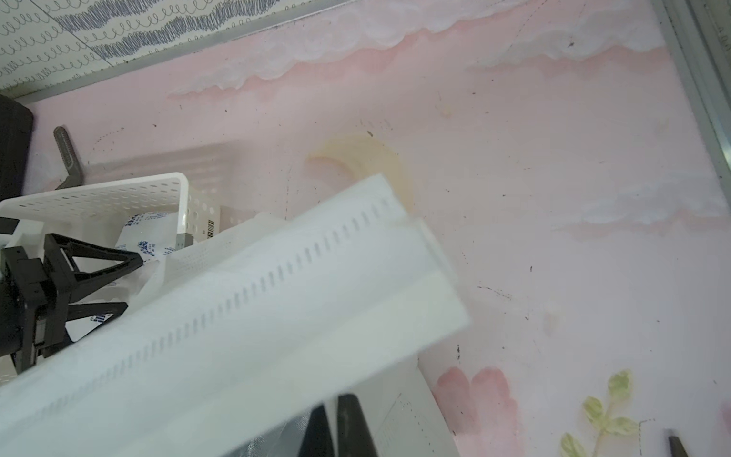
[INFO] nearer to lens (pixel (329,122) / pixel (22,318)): Pixel (22,318).
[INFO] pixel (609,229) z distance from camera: 0.333 metres.
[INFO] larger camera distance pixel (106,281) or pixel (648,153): Pixel (648,153).
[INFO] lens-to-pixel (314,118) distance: 0.411 metres.
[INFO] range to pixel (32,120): 0.492 metres.
